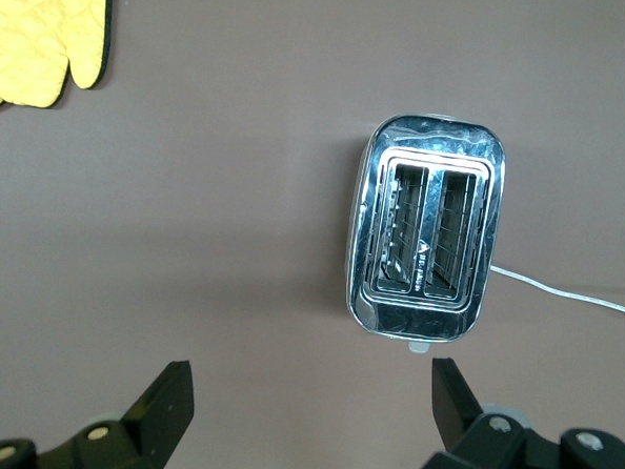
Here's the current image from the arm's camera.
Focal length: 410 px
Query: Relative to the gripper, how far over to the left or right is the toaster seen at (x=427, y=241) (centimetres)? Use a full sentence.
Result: Taken left-right from the claw, the toaster seen at (x=427, y=241) is located 10.9 cm right.
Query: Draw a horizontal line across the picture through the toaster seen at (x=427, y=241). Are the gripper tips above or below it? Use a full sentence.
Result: In the picture, the gripper tips are below the toaster seen at (x=427, y=241).
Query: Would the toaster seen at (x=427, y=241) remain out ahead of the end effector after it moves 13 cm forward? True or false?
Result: True
